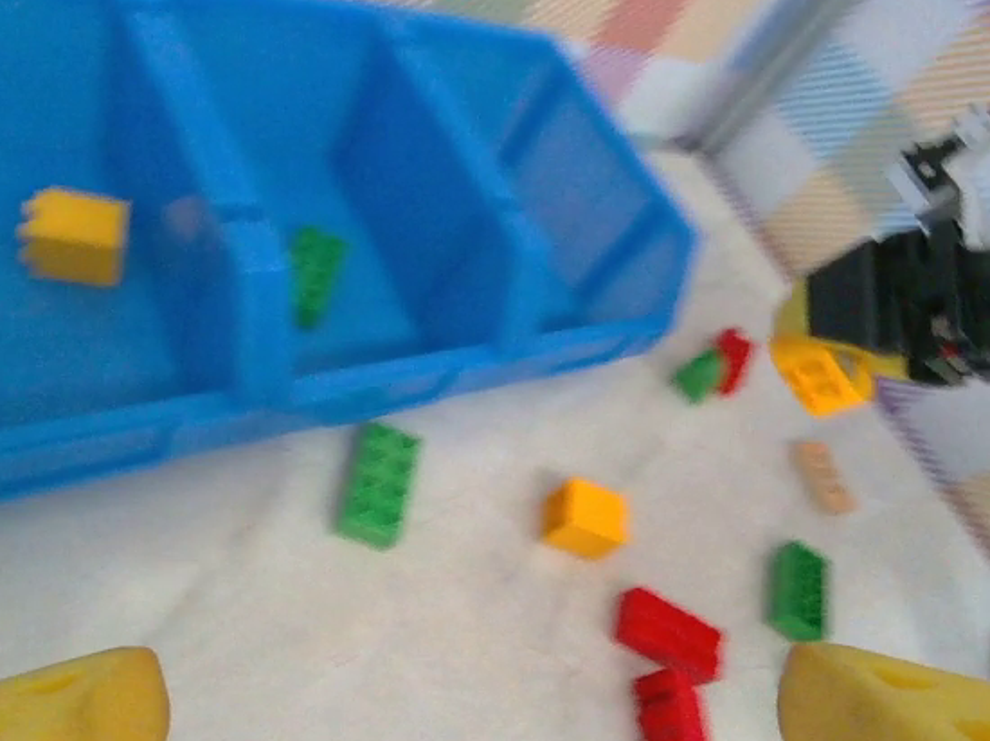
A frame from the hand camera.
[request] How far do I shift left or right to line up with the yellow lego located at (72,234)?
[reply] 8 in left
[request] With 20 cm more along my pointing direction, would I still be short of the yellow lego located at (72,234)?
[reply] yes
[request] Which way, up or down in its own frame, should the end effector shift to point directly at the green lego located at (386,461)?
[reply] down
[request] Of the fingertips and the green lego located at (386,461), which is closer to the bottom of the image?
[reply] the fingertips
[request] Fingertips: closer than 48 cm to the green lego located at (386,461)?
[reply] yes
